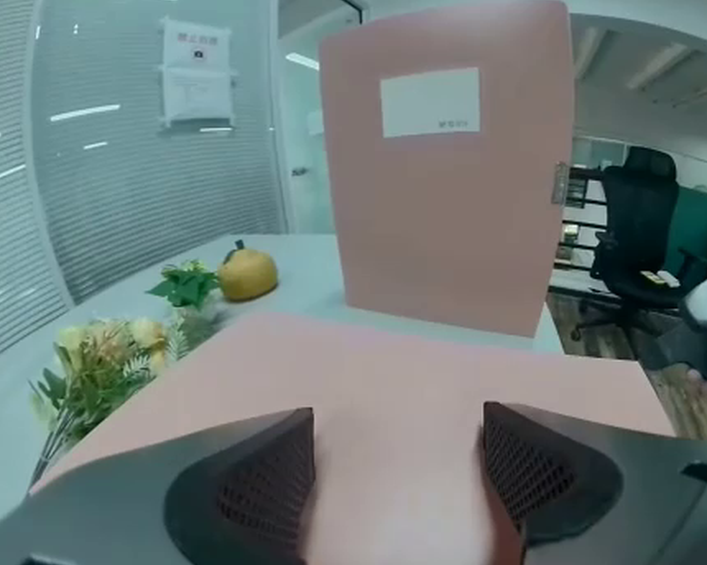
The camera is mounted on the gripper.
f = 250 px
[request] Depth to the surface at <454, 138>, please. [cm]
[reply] 18.5cm
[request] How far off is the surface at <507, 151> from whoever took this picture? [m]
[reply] 0.167m
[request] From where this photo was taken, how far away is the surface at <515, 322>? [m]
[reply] 0.225m
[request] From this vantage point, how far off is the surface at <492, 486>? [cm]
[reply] 6.8cm
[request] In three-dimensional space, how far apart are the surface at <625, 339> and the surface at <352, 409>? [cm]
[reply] 187.6cm
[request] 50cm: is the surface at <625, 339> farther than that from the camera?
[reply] Yep
